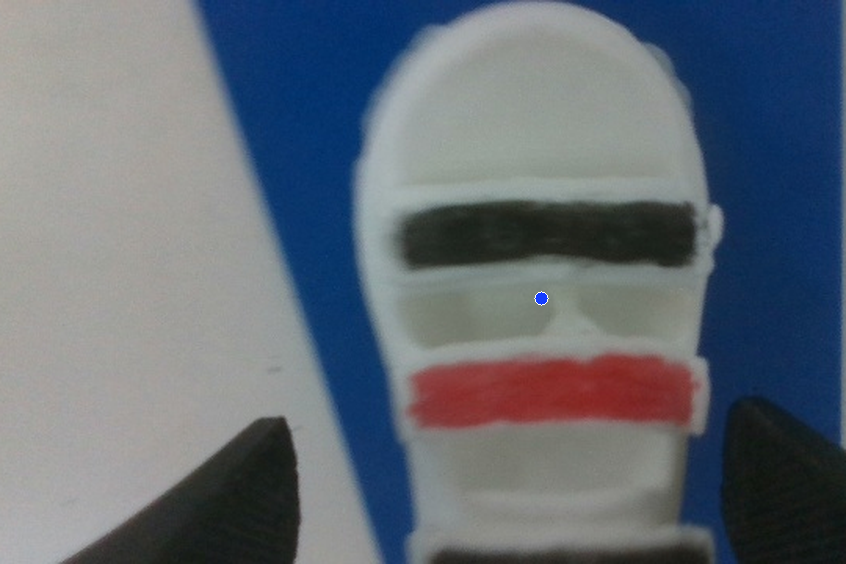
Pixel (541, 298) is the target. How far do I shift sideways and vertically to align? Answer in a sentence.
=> The lateral and vertical move bringing the gripper in line with pixel (541, 298) is 2 mm to the right and 32 mm up.
